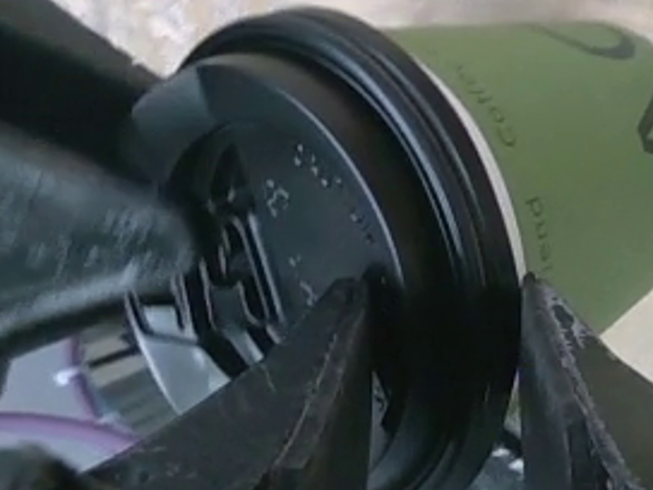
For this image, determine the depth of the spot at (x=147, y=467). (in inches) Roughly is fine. Looks like 3 inches.
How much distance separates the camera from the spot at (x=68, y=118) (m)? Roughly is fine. About 0.20 meters.
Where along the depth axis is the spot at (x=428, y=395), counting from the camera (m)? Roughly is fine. The depth is 0.14 meters.
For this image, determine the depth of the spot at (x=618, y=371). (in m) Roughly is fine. 0.10 meters from the camera.
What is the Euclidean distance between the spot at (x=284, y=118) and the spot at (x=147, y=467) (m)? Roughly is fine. About 0.08 meters.
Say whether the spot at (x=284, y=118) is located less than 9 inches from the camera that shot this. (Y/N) Y.
